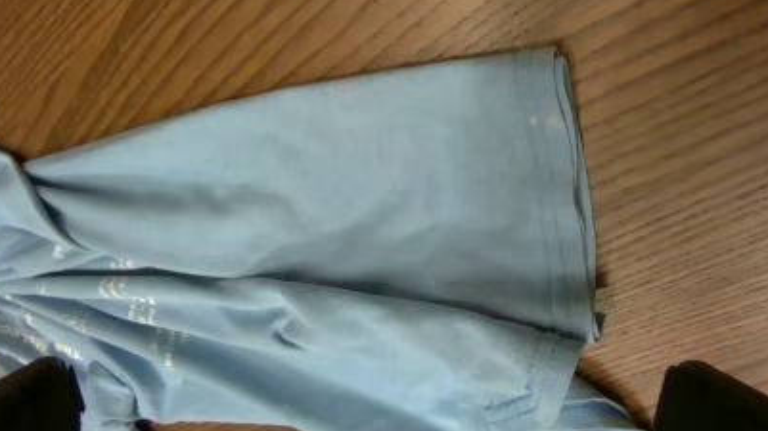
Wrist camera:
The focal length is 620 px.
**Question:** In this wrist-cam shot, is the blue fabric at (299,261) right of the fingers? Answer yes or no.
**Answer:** no

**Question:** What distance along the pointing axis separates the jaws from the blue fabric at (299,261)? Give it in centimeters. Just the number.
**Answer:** 20.0

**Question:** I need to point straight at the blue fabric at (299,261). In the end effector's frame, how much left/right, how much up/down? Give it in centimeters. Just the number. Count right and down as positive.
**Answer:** [-3.7, 10.8]

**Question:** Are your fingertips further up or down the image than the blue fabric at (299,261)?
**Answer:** down

